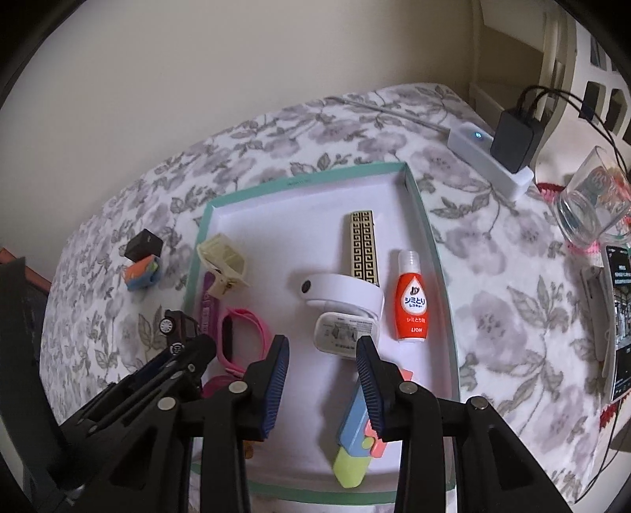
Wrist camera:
Input: Which is at less depth: the surface at <364, 329> or the tray at <432, 252>?
Options: the tray at <432, 252> | the surface at <364, 329>
Output: the surface at <364, 329>
Input: What's the depth of the surface at <260, 228> in this frame?
Options: 25.8cm | 17.0cm
Output: 25.8cm
Input: Is the camera closer to the surface at <129, 253> than to the surface at <322, 83>?
Options: Yes | No
Output: Yes
Input: I need to know: is the surface at <500, 286> nearer the camera than the surface at <168, 406> is?
Options: Yes | No
Output: No
Input: Depth reading at the surface at <506, 299>?
Options: 17.1cm | 11.0cm | 7.1cm
Output: 17.1cm
Input: The tray at <432, 252> and the surface at <260, 228>: distance?
Options: 17.7cm | 32.6cm
Output: 17.7cm
